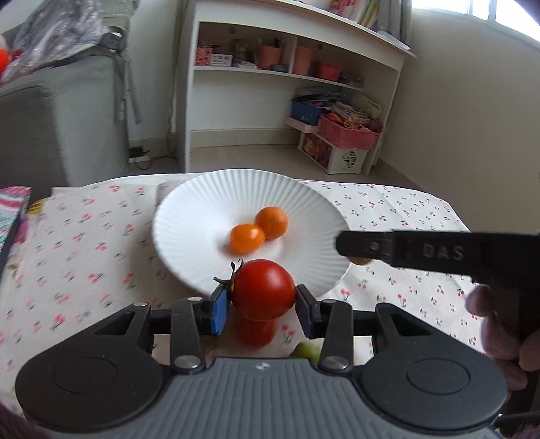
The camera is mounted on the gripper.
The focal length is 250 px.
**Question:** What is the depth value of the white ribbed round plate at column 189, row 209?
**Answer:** 274 millimeters.

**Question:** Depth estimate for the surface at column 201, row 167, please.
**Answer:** 1086 millimeters.

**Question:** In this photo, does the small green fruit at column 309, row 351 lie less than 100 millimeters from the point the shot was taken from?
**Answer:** No.

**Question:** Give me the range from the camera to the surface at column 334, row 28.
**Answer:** 684 millimeters.

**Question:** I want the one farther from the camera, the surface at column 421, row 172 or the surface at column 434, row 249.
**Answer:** The surface at column 421, row 172.

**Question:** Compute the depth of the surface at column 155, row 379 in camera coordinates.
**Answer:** 52 millimeters.

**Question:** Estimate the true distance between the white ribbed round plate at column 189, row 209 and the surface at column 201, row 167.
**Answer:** 875 millimeters.

